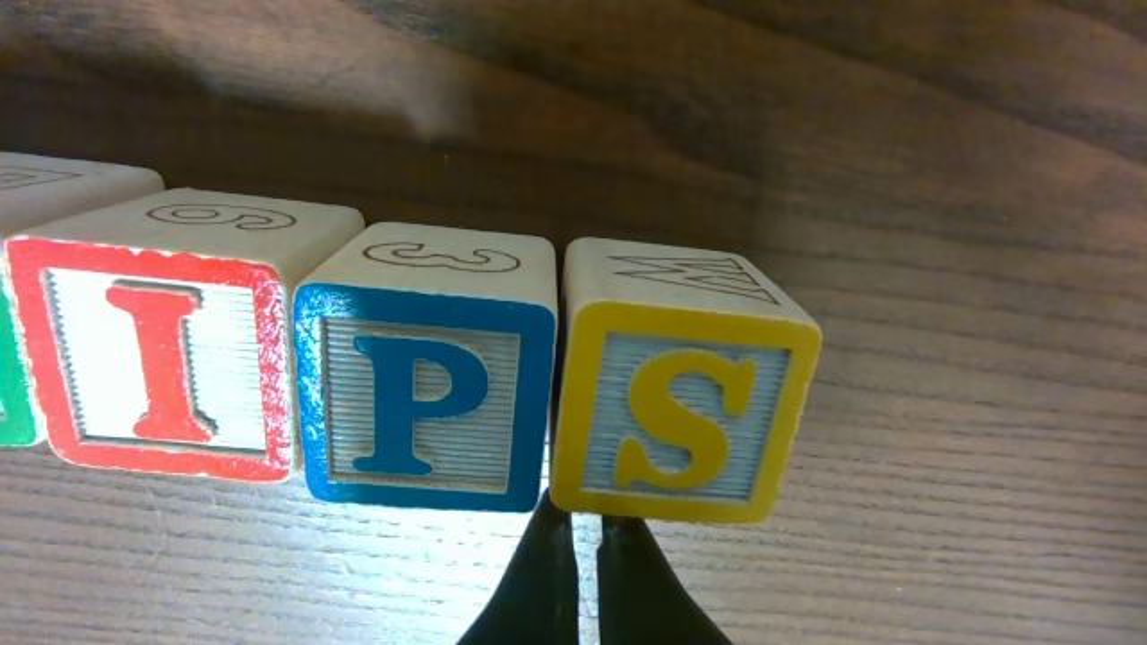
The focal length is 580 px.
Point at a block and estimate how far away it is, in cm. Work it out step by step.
Position in the image: (690, 337)
Edge pixels: (564, 373), (805, 392)
Span in pixels = √((805 − 564)² + (392 − 373)²) = 242 px
True span ≈ 2.9 cm
Distance = focal length × true span / span in pixels = 580 × 2.9 / 242 = 7.0 cm
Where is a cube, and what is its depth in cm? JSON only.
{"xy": [156, 278], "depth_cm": 6.2}
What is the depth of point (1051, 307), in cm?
10.0
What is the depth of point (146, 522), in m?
0.111
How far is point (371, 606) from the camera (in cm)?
12.1
